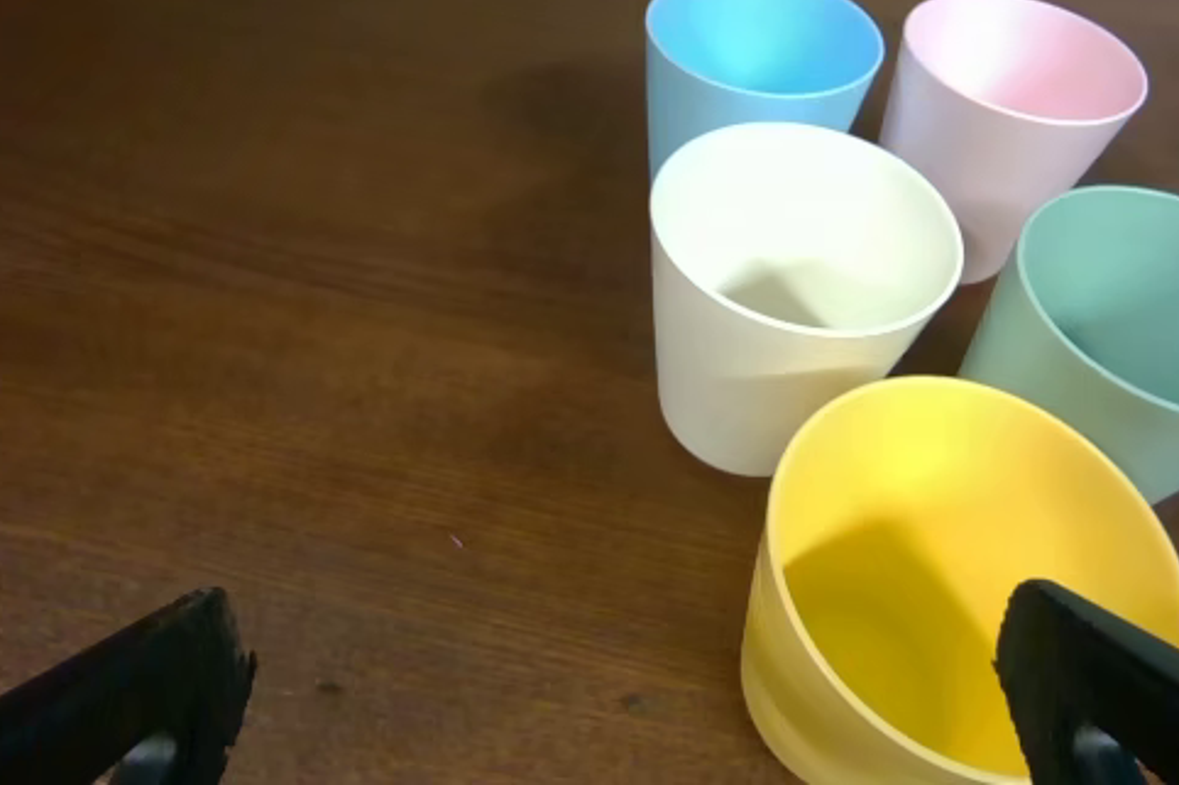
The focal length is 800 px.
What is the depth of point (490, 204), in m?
0.319
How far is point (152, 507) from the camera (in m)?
0.228
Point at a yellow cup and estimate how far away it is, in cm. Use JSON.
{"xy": [947, 495], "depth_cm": 18.4}
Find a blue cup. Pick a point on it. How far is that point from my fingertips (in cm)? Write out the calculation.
Where the fingertips would meet: pixel (624, 627), depth ~ 9.5 cm
Blue cup: pixel (761, 42), depth ~ 28.5 cm
Forward = object depth - fingertip depth = 28.5 - 9.5 = 19.0 cm
Right of the fingertips ~ 4.7 cm
Down from the fingertips ~ -14.3 cm
Distance = sqrt(forward**2 + right**2 + down**2) = sqrt(19.0**2 + 4.7**2 + (-14.3)**2) = 24.2 cm
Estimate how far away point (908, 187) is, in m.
0.209
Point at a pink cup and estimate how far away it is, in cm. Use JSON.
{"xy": [1023, 74], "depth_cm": 28.5}
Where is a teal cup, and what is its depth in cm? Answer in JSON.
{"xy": [1163, 331], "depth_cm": 23.0}
